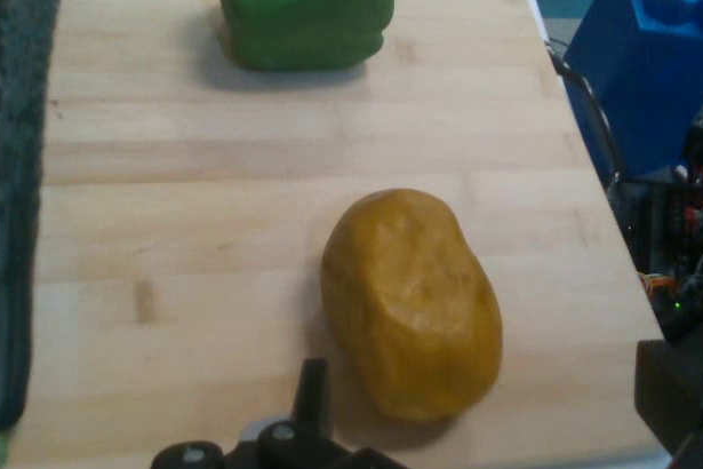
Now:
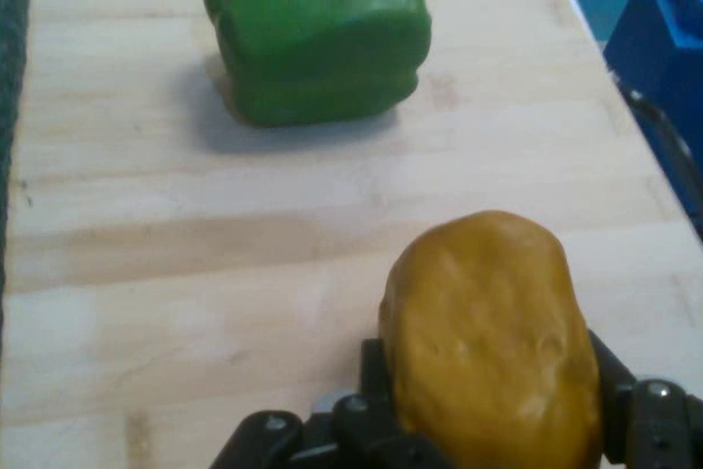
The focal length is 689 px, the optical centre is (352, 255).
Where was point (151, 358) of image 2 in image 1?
[155, 242]
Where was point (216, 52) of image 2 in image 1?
[218, 6]
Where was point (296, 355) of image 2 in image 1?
[269, 248]
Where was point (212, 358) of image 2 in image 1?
[202, 246]
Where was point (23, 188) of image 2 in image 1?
[54, 105]
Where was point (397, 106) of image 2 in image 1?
[364, 62]
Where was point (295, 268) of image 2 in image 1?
[272, 184]
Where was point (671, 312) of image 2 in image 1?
[569, 238]
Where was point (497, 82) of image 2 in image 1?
[452, 48]
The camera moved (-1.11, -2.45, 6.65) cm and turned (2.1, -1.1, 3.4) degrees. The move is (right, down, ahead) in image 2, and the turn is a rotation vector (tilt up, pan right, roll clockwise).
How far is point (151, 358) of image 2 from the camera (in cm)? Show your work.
Match in image 1: (155, 242)
Lens distortion: small
With the camera's turn undone = (155, 242) rotated by (-2.1, 1.1, -3.4) degrees = (169, 279)
Parallax in y = 279 − 358 = -79 px
Pixels from centre = 279 − 255 = 24 px
Depth = (focal length × move down − pixels from centre × move ahead) / parallax = (689 × (-2.45) − 24 × 6.65) / (-79) = (-1688.05 − 159.6) / (-79) = -1847.65 / (-79) = 23.4 cm
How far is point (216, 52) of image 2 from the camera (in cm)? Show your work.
Match in image 1: (218, 6)
Lens distortion: small
With the camera's turn undone = (218, 6) rotated by (-2.1, 1.1, -3.4) degrees = (220, 43)
Parallax in y = 43 − 52 = -9 px, too small to triangulate
Estimated depth ≈ 31.9 cm
